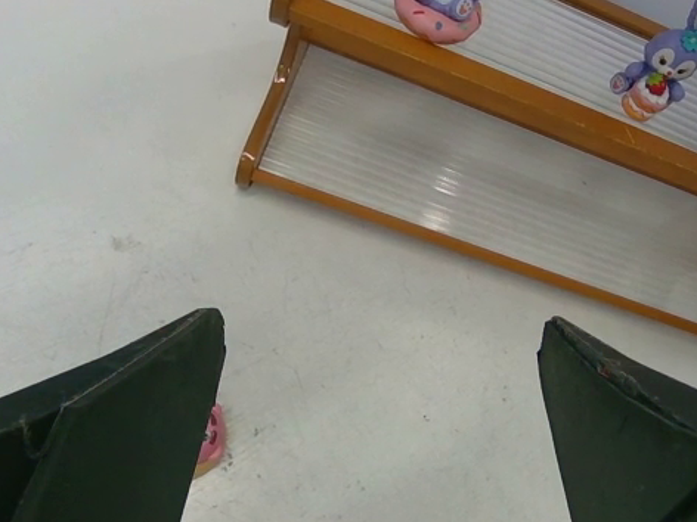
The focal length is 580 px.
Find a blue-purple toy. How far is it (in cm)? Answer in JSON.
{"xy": [649, 84], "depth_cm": 39.1}
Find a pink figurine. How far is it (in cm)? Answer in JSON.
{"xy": [216, 446], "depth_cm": 35.6}
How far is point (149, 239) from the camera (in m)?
0.429
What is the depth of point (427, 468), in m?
0.419
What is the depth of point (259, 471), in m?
0.384
